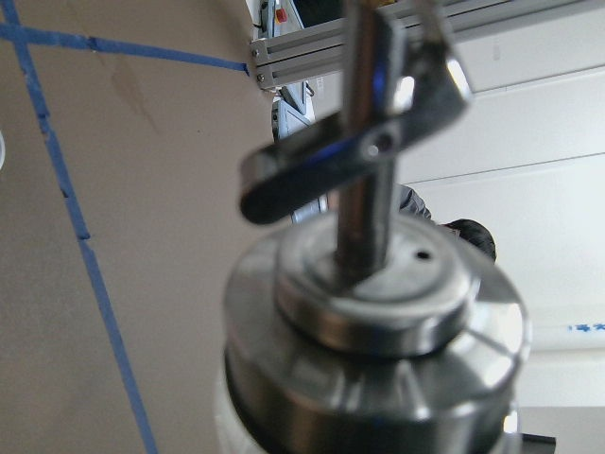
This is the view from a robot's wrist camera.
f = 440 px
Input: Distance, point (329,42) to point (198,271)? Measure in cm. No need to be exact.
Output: 34 centimetres
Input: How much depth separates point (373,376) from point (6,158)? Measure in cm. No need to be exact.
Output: 14 centimetres
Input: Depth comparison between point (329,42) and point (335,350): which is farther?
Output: point (329,42)
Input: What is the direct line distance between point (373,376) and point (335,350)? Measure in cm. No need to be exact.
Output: 1 centimetre
